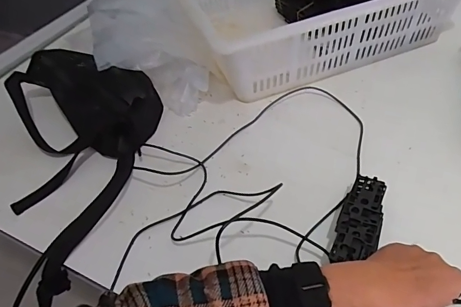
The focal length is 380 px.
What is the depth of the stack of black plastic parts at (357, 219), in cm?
44.7
